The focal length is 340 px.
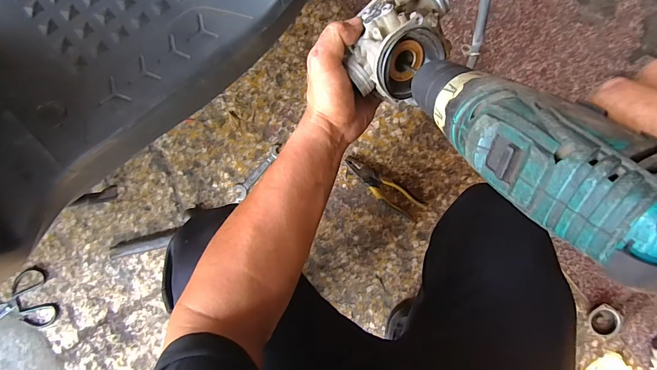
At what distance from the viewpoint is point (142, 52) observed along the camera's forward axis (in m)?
0.399

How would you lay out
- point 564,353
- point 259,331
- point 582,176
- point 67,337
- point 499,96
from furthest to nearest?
point 67,337 → point 564,353 → point 259,331 → point 499,96 → point 582,176

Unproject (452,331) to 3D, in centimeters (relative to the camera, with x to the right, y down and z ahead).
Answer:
(14.4, 17.2, 41.2)

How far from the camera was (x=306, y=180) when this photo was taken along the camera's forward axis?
0.317 metres

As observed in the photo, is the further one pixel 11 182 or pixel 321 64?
pixel 11 182

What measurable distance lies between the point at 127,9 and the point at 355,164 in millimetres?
465

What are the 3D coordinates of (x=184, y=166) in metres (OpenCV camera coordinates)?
(-0.310, -0.039, 0.726)

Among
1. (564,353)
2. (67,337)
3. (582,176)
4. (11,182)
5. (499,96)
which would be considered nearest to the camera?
(582,176)

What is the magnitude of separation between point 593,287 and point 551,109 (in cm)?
74.7

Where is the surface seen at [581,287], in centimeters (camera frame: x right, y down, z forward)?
(51.3, 20.8, 72.4)

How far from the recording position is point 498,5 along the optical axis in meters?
0.739

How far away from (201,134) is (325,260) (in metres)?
0.380

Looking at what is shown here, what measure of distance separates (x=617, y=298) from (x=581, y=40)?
536 millimetres

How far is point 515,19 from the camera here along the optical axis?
741mm

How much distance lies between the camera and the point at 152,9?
40.3 cm

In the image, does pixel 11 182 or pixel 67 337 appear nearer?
pixel 11 182

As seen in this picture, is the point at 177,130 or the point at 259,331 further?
the point at 177,130

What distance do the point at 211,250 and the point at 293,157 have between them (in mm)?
111

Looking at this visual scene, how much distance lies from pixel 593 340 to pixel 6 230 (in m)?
0.994

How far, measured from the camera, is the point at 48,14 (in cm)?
38.8

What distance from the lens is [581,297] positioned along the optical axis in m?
0.723

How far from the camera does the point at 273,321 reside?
31.6cm

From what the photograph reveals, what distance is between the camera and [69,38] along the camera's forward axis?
15.26 inches
